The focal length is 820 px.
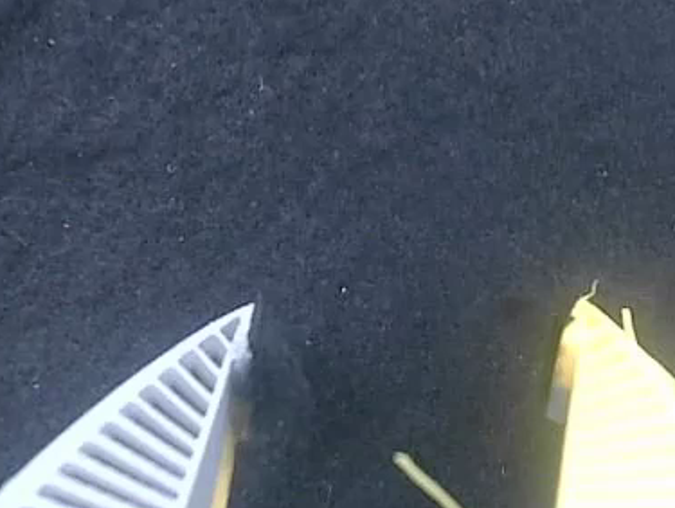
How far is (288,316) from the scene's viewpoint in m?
0.17

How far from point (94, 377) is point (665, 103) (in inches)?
6.19

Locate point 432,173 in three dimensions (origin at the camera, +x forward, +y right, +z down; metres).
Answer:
(0.187, 0.022, -0.018)

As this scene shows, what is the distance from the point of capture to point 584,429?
0.347 feet

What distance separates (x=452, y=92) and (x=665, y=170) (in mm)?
61

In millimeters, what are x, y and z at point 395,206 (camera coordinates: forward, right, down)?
(182, 13, -11)

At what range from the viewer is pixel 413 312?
0.18 m

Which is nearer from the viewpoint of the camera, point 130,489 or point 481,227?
point 130,489

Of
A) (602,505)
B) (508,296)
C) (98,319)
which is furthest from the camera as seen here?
(508,296)

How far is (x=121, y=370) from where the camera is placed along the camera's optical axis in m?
0.16

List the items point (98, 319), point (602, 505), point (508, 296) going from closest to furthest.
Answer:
point (602, 505)
point (98, 319)
point (508, 296)

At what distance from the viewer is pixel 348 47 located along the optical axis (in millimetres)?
187

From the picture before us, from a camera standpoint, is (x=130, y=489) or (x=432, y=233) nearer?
(x=130, y=489)

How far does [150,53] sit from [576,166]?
105mm

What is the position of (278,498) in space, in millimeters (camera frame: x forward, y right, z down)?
(160, -11, 47)

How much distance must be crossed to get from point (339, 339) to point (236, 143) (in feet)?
0.15

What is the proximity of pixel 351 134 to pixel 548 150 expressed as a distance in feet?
0.17

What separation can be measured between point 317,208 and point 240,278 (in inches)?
0.91

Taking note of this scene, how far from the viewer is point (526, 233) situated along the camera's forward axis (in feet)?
0.63

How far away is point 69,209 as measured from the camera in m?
0.16

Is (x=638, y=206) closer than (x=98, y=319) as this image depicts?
No

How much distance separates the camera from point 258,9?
7.14 inches

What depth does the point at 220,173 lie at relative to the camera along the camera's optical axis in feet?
0.56
